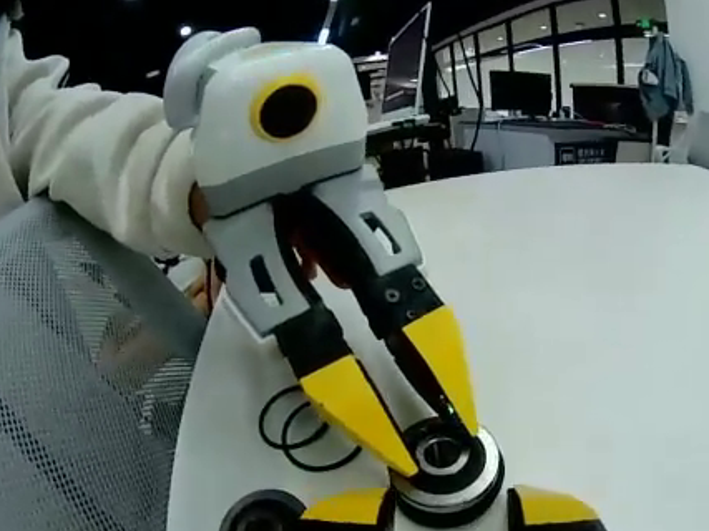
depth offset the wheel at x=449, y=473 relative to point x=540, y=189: -14.1 in
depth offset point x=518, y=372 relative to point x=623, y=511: 3.3 in
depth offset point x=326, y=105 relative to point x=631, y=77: -86.2 in
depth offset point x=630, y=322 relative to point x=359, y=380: 2.1 in
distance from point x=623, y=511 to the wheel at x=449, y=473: 2.7 in
